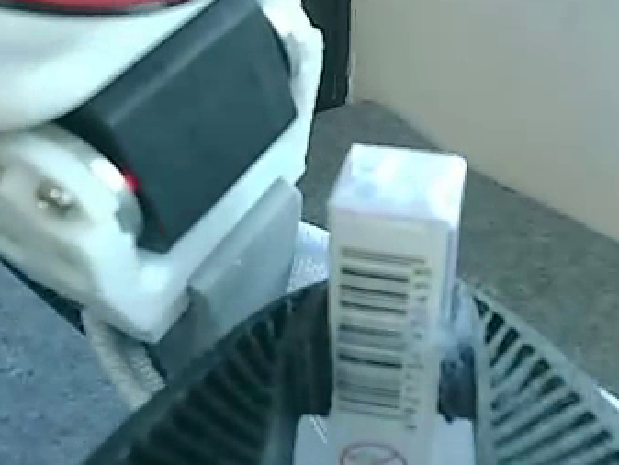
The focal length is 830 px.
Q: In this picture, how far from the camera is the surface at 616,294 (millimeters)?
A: around 486 mm
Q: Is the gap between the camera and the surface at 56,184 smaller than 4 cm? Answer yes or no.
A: no
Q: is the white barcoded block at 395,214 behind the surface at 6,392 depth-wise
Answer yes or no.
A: no
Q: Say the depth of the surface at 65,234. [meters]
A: around 0.098 m
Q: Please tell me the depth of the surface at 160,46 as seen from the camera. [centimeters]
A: around 9.9 cm
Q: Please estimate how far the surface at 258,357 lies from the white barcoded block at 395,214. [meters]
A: around 0.026 m
